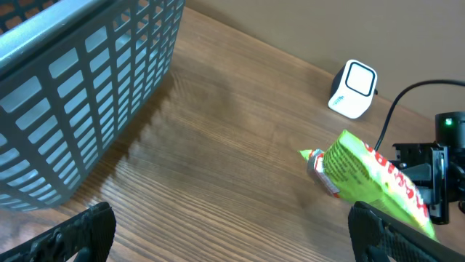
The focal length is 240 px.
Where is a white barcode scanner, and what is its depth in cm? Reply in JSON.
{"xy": [354, 82], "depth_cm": 57.8}
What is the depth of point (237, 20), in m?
0.669
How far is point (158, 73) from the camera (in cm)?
41.4
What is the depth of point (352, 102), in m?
0.576
